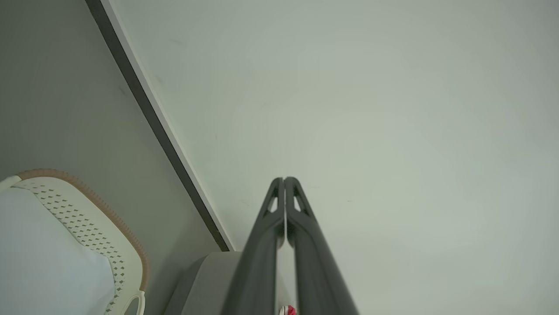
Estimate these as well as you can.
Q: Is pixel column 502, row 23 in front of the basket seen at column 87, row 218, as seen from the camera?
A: No.
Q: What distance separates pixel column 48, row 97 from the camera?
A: 418 millimetres.
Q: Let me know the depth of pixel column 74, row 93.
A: 472 millimetres.
